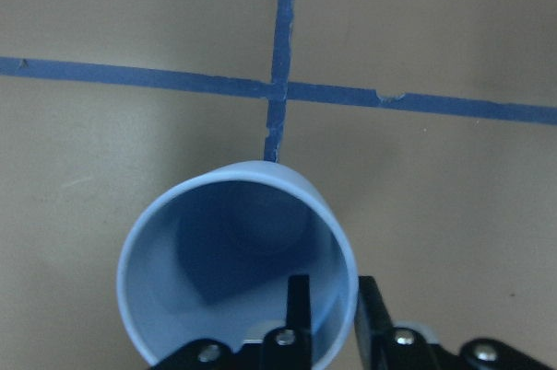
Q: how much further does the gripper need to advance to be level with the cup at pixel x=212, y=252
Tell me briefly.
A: About 50 mm, forward only.
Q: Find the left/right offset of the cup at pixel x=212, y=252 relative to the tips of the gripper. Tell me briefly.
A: Probably 55 mm left.
